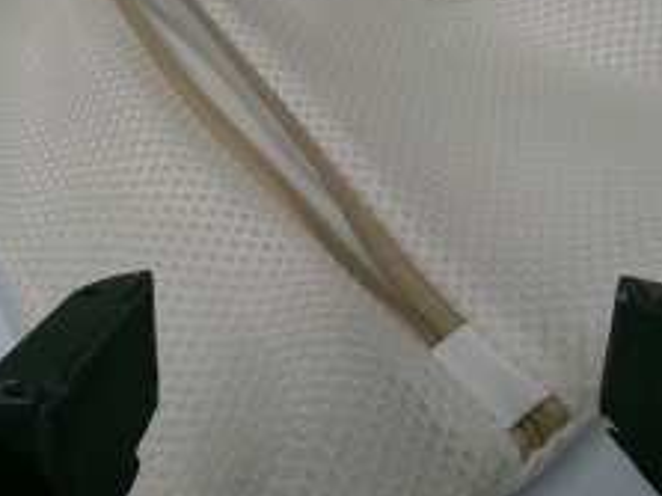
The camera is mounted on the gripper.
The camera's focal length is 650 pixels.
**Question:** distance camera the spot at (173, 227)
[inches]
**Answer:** 6.5 in

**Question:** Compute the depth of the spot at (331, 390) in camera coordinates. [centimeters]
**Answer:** 11.6 cm

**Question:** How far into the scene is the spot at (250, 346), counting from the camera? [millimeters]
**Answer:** 133 mm

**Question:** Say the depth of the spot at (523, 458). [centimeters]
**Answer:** 12.8 cm

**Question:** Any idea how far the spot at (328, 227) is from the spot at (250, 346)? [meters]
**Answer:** 0.043 m

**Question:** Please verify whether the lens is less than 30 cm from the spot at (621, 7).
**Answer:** Yes

